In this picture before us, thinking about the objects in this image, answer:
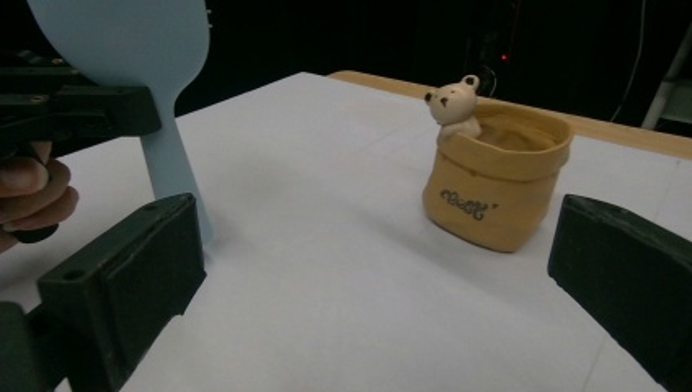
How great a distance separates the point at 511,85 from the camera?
6.054 ft

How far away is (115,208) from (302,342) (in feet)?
0.747

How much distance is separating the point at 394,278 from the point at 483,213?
6.9 centimetres

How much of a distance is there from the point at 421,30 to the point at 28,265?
144.3 centimetres

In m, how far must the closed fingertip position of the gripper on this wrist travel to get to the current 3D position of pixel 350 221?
0.164

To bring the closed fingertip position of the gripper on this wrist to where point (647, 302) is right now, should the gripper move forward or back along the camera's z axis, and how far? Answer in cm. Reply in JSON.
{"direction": "back", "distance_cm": 4.8}

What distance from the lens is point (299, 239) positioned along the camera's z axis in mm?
262

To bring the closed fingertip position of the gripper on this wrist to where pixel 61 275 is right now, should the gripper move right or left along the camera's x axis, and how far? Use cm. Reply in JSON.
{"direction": "left", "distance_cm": 5.4}

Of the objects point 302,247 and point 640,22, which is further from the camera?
point 640,22

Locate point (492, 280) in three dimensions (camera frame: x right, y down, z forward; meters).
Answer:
(0.090, 0.052, 0.217)

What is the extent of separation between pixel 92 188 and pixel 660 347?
0.414 meters

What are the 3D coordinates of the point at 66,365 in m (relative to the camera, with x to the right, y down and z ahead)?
(-0.045, 0.027, 0.057)

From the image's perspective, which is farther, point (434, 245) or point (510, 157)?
point (434, 245)

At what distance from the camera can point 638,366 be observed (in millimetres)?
168

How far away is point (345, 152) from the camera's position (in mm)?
366

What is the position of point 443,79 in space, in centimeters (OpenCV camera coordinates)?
(42.9, -51.1, 155.6)

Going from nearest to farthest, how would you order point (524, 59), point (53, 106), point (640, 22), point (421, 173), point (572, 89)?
point (53, 106), point (421, 173), point (640, 22), point (572, 89), point (524, 59)

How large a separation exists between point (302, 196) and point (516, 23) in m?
1.935

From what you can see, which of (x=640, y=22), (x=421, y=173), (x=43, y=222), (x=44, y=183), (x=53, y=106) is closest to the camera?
(x=53, y=106)

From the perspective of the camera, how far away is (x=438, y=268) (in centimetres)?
22.9

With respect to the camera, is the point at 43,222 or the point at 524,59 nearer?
the point at 43,222

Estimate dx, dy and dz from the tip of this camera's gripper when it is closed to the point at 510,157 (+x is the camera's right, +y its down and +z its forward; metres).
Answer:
(0.082, -0.028, 0.083)

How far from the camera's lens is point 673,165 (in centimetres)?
30.1

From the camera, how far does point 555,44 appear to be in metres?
1.489

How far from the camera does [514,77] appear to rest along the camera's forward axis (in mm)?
1824

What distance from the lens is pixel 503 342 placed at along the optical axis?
0.603ft

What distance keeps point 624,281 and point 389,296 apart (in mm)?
155
